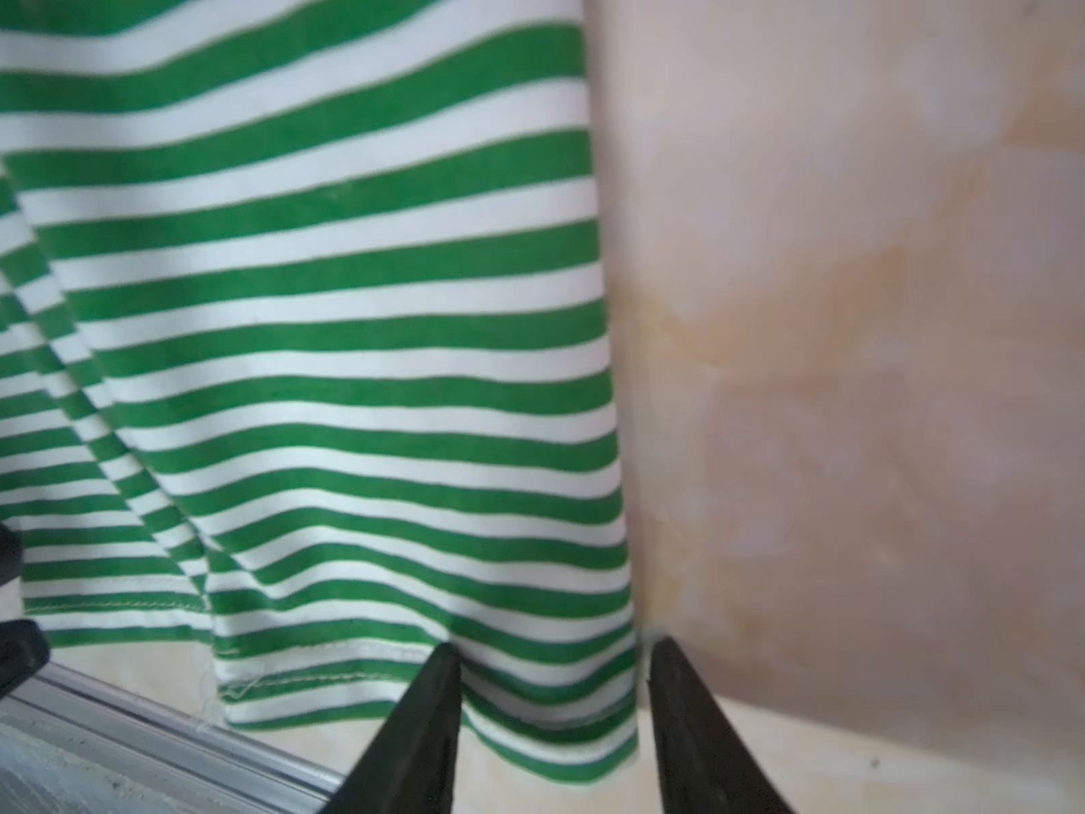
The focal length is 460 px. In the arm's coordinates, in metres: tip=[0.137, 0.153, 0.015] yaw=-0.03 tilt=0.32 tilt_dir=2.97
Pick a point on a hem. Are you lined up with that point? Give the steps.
Hem: pixel (539, 705)
Where the gripper would land: (547, 665)
Gap right in the picture ≈ -0.001 m
Gap up in the picture ≈ -0.004 m
Picture right, in the arm's axes = (cos(yaw), sin(yaw)) = (cos(-0.03), sin(-0.03)) = (1.000, -0.030)
Picture up, in the arm's axes = (-sin(yaw), cos(yaw)) = (0.030, 1.000)
Move = gap right × picture right + gap up × picture up = -0.001 × (1.000, -0.030) + (-0.004) × (0.030, 1.000) = (-0.001, -0.004) m
Target = tip + move = (0.137, 0.153) + (-0.001, -0.004) = (0.136, 0.149) m
Distance to move = √((-0.001)² + (-0.004)²) = 0.004 m
Lined up (within 0.02 m)? 0.004 < 0.02, so yes
